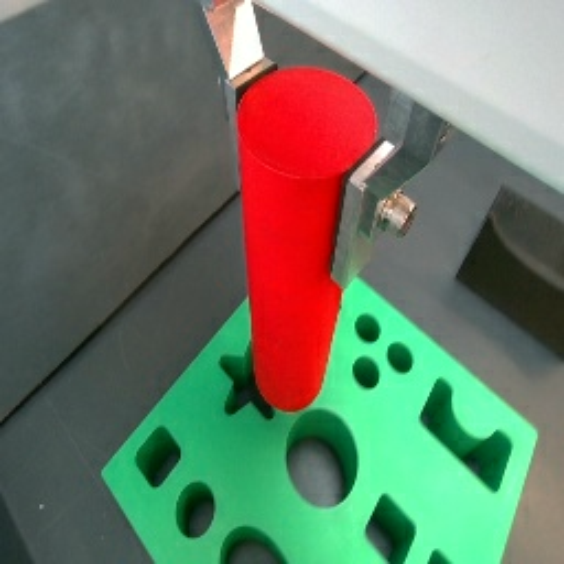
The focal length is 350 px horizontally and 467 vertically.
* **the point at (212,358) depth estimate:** 0.279 m
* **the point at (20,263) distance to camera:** 0.300 m
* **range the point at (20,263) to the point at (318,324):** 0.281 m
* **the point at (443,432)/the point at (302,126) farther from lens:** the point at (443,432)
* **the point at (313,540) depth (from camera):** 0.223 m
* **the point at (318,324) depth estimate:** 0.162 m
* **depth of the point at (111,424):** 0.303 m
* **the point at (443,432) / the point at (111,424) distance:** 0.284 m
